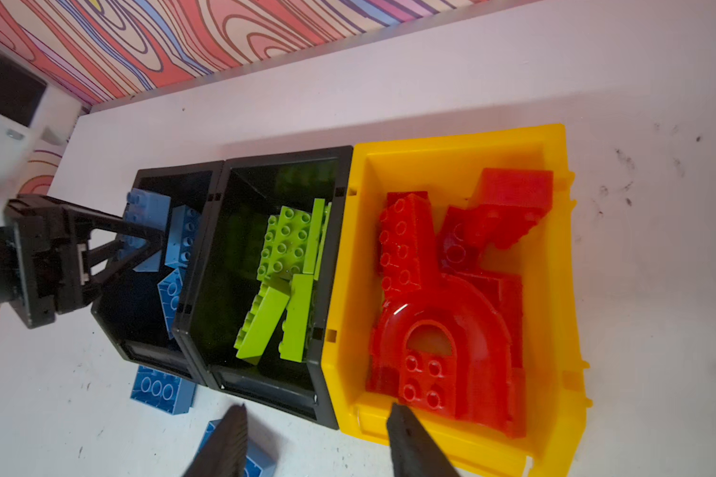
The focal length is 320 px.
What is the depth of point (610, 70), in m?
0.243
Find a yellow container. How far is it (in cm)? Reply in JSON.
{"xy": [437, 166], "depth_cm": 20.6}
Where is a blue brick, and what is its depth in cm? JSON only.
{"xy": [184, 223], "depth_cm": 35.0}
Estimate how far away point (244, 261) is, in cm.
29.5
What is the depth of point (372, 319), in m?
0.231
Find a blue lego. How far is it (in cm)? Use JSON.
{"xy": [165, 391], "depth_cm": 30.4}
